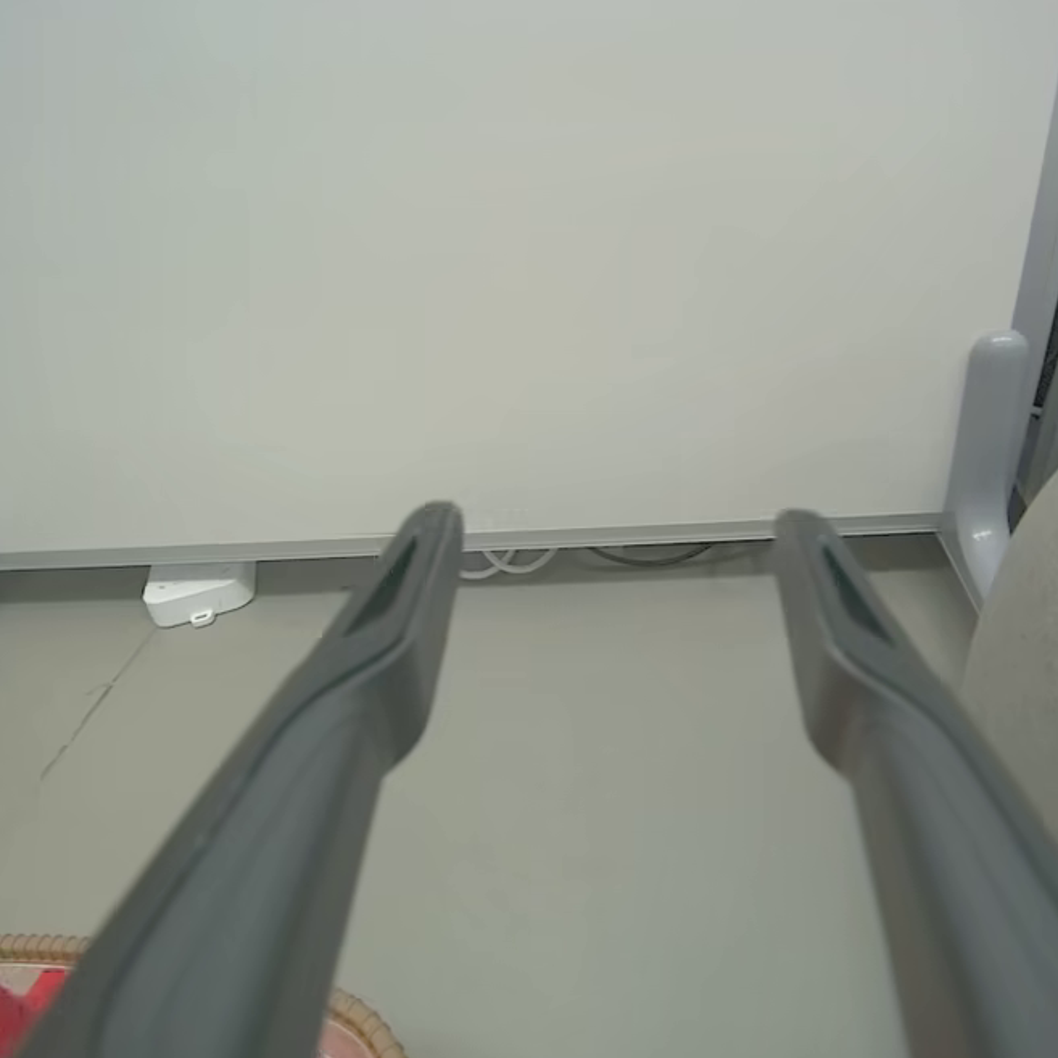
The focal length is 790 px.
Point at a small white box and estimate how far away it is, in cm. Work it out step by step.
Pixel: (190, 590)
Edge pixels: (143, 597), (253, 593)
Apparent size = sqrt((253 - 143)^2 + (597 - 593)^2) = 110 px
Actual size: about 9.7 cm
Distance from the camera = focal length * actual size / apparent size = 790 * 9.7 / 110 = 69.7 cm
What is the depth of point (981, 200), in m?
0.50
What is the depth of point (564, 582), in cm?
74.4
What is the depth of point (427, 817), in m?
0.56
